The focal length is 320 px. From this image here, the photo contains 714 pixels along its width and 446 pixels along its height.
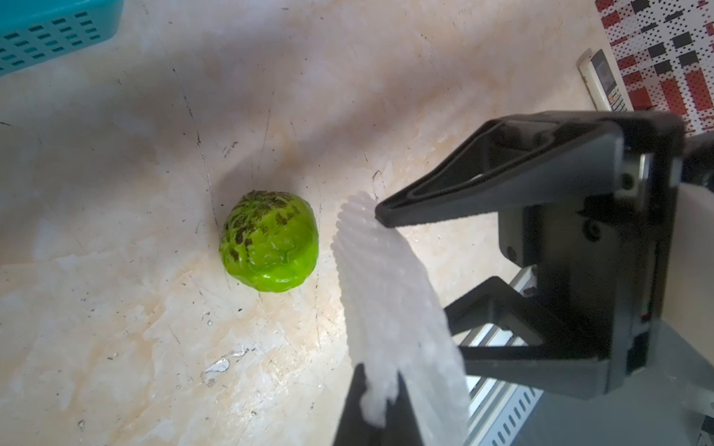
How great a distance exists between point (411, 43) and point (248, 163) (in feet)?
0.691

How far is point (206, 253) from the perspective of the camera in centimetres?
25.6

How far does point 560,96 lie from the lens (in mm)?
429

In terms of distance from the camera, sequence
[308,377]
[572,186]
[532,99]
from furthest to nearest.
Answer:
[532,99], [308,377], [572,186]

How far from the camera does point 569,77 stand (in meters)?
0.437

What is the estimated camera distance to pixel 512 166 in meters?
0.110

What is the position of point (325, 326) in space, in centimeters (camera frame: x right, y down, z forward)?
(-2.7, 8.6, 29.5)

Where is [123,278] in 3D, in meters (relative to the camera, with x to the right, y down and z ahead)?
(-0.163, 0.035, 0.236)

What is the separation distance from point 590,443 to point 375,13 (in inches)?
23.21

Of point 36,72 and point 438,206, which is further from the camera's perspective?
point 36,72

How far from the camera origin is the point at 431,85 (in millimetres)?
340

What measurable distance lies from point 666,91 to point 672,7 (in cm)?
12.8

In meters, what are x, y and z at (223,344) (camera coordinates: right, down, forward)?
(-0.104, 0.088, 0.262)

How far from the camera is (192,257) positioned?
0.252 metres

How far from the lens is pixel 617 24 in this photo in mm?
510

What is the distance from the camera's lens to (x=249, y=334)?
0.270m

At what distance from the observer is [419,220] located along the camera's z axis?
11.4 cm

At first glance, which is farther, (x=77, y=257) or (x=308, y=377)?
(x=308, y=377)

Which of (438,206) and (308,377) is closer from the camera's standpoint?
(438,206)

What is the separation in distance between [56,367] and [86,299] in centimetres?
4.1

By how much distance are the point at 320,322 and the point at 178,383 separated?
111 millimetres

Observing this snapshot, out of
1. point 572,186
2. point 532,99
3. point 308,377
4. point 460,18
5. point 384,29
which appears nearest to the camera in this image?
point 572,186

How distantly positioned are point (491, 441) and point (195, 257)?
0.363m
